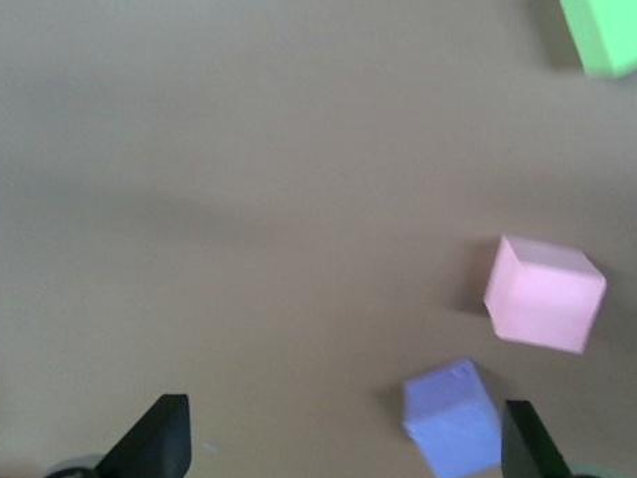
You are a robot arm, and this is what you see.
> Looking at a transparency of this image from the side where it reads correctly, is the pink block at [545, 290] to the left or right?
right
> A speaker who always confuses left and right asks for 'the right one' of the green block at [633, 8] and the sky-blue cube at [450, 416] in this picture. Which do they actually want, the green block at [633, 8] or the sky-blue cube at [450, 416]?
the sky-blue cube
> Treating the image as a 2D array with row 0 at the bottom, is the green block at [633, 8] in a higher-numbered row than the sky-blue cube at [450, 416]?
yes
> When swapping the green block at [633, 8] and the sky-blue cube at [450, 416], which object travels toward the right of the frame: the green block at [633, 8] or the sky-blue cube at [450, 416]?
the sky-blue cube
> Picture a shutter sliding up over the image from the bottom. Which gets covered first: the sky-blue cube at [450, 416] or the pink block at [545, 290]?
the sky-blue cube
